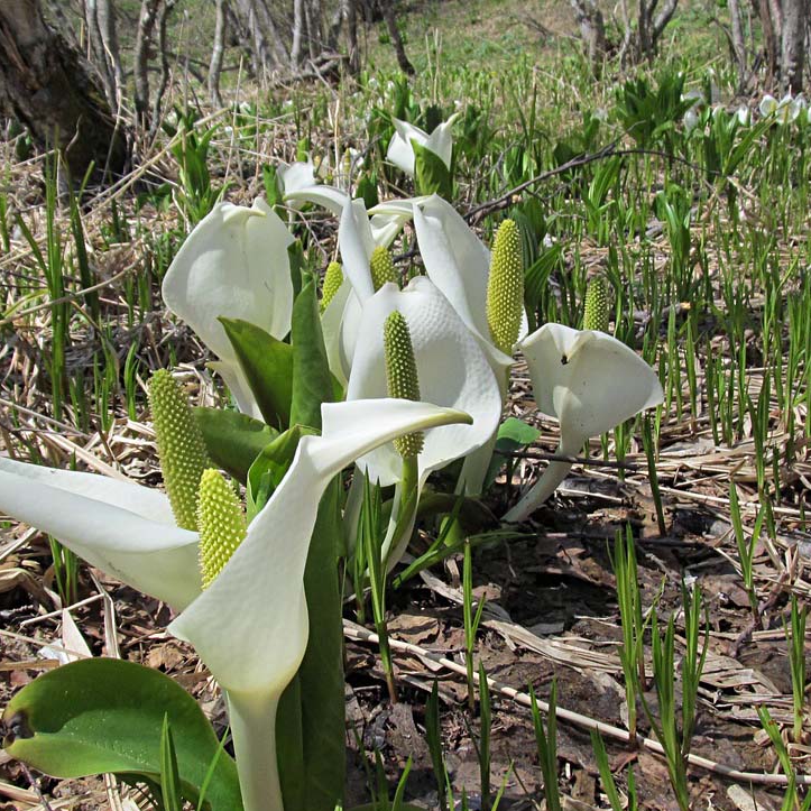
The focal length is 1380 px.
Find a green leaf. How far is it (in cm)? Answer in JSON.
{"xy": [122, 730], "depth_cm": 57.8}
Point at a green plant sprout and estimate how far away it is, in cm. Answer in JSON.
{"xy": [553, 804], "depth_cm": 60.1}
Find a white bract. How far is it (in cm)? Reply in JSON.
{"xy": [275, 604], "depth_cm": 48.4}
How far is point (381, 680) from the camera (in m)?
0.78
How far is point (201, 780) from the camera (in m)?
0.60
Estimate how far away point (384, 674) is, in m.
0.78
